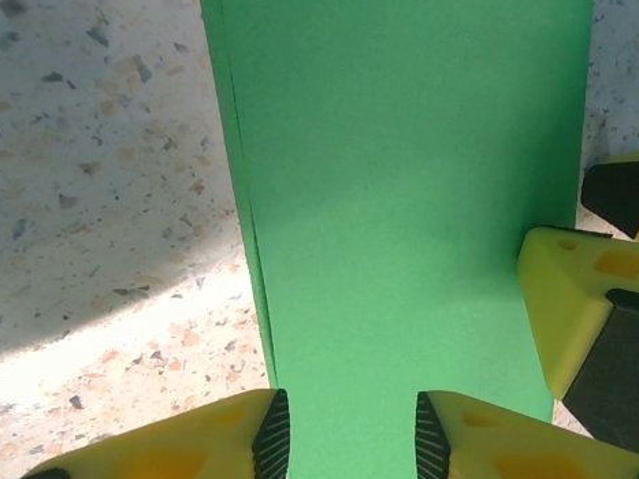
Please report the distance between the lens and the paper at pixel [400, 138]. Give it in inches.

about 5.0 inches

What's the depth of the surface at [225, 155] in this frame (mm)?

about 109 millimeters

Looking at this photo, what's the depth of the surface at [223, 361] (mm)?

about 126 millimeters

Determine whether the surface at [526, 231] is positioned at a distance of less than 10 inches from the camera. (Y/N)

Y

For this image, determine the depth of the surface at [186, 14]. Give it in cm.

about 9.6 centimeters

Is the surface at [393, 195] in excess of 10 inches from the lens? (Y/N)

N

